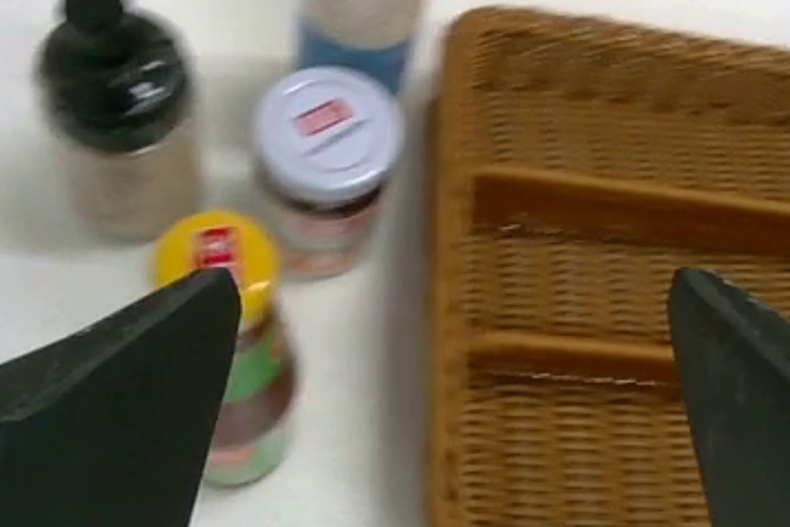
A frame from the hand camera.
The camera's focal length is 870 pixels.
- Planning a pinch grasp on the short red-white-lidded jar at pixel (328, 130): how wide is it? Roughly is fine.
- 54mm
- What distance separates the short red-white-lidded jar at pixel (328, 130) from the camera? Roughly is fine.
- 365mm
